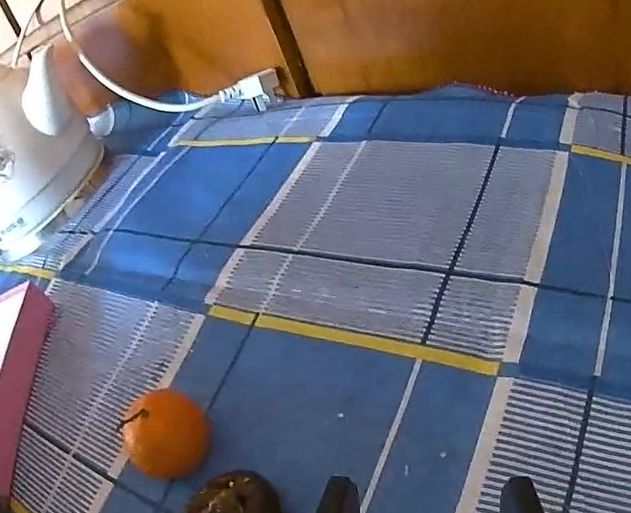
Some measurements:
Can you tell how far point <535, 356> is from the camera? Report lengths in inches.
I'd estimate 8.0 in.
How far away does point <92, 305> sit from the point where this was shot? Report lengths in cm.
34.0 cm from the camera.
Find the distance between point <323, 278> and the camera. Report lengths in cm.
27.9 cm.
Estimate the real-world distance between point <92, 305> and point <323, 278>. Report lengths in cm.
17.4 cm or so.
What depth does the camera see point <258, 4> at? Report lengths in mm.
Depth: 417 mm.
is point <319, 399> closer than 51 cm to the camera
Yep
